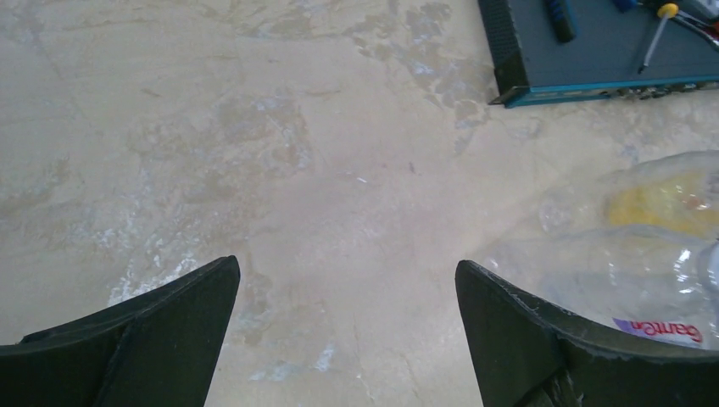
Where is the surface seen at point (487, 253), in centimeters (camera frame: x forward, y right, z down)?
(36.9, 12.4, 4.9)

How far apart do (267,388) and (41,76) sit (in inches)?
11.91

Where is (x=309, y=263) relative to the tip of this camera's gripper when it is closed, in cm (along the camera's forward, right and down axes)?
(17.0, -4.1, 2.6)

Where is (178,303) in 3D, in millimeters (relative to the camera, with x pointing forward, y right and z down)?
(99, -51, 27)

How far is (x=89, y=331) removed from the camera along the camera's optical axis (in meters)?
0.07

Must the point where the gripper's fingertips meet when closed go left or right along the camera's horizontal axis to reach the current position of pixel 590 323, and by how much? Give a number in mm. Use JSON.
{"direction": "right", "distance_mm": 60}

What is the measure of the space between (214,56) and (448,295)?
0.31 meters

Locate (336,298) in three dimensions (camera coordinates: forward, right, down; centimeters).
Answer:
(32.0, -2.4, 8.1)

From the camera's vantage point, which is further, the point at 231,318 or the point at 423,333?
the point at 423,333

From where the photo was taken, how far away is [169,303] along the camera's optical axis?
0.10 m

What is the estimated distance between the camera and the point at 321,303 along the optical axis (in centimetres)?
31.6

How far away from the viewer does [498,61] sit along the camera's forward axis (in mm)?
398

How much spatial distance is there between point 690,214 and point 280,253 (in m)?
0.38

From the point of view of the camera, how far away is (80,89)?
288mm

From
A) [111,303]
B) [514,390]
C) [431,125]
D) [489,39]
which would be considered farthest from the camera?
[489,39]

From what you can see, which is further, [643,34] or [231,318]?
[643,34]

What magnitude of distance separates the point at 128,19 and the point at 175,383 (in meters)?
0.33

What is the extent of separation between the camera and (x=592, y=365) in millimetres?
62

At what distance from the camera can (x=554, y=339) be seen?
0.07 meters

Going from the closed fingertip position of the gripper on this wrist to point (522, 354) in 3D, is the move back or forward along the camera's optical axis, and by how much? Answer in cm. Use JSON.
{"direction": "back", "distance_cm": 6.1}

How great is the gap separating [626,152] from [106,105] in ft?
1.81

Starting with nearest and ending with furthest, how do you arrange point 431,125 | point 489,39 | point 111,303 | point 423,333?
point 111,303, point 423,333, point 431,125, point 489,39

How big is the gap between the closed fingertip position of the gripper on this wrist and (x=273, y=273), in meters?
0.18

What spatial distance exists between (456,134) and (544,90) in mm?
98

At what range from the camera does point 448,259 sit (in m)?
0.36

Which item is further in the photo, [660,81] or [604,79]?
[660,81]

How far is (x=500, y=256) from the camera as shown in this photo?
373mm
